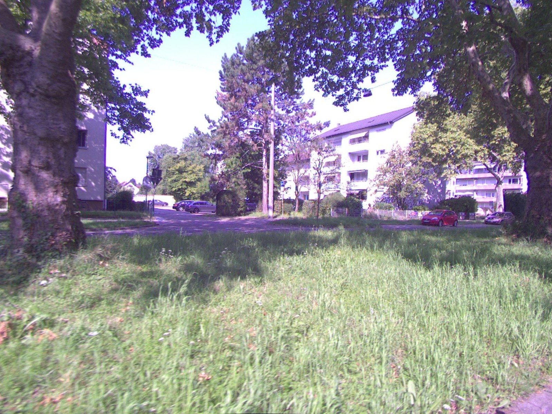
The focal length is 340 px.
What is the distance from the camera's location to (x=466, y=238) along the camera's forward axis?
11.1 m

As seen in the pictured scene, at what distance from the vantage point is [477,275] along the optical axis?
18.1 feet

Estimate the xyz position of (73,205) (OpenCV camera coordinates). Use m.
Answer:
(-2.92, -0.02, 4.78)

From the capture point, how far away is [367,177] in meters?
43.2

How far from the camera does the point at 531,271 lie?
636 cm

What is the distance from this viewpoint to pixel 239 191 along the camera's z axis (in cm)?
3024

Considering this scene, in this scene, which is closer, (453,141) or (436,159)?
(453,141)

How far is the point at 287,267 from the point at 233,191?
989 inches

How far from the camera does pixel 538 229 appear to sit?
1118 centimetres

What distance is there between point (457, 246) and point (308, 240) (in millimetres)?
3929

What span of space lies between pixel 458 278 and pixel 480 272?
0.75 metres

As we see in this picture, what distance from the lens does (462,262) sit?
626 cm

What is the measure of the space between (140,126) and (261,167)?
13155mm

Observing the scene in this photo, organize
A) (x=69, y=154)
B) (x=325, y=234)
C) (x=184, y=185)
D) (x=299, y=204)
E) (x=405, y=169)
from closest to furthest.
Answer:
(x=69, y=154)
(x=325, y=234)
(x=299, y=204)
(x=405, y=169)
(x=184, y=185)

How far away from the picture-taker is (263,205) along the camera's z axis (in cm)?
3207

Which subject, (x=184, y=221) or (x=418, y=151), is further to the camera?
(x=418, y=151)

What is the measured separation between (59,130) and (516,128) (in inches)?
558

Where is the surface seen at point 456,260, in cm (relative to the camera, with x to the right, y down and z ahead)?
(313, 89, 604)

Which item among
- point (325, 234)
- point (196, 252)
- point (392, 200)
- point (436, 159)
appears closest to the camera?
point (196, 252)

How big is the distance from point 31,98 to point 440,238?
10439mm

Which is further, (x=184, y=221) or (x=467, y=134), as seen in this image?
(x=467, y=134)

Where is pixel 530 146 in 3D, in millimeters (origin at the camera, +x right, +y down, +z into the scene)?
(8421, -1932, 11636)

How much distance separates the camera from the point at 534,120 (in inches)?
442
